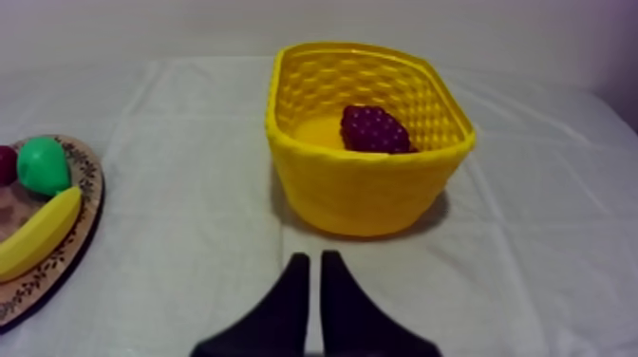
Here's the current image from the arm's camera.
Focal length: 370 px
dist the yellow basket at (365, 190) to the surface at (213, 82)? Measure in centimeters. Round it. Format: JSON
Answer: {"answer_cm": 37}
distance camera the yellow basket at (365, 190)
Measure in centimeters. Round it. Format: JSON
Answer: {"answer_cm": 28}
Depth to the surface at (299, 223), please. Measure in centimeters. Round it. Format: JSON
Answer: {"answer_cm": 35}
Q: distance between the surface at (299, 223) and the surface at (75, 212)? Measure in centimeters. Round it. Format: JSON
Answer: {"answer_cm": 23}
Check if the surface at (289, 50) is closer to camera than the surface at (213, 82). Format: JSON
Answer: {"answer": true}
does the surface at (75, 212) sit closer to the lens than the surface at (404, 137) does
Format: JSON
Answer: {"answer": true}
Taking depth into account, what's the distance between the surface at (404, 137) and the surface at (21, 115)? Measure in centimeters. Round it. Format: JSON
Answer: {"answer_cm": 62}
